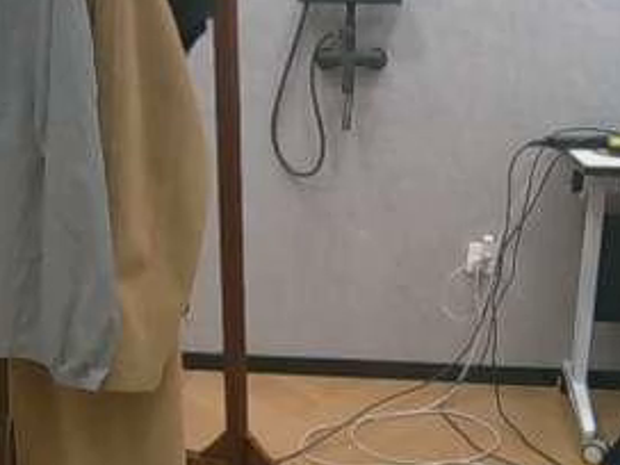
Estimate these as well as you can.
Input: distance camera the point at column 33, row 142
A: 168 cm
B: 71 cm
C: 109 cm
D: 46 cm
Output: C
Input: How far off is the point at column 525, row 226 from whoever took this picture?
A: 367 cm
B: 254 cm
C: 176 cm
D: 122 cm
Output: B
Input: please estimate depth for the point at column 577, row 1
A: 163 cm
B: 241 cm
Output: B
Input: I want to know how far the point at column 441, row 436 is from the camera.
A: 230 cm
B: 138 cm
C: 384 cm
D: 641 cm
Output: A
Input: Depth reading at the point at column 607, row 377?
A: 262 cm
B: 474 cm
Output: A
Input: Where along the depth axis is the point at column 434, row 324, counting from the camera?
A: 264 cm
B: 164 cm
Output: A
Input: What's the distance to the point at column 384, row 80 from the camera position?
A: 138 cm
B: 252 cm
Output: B
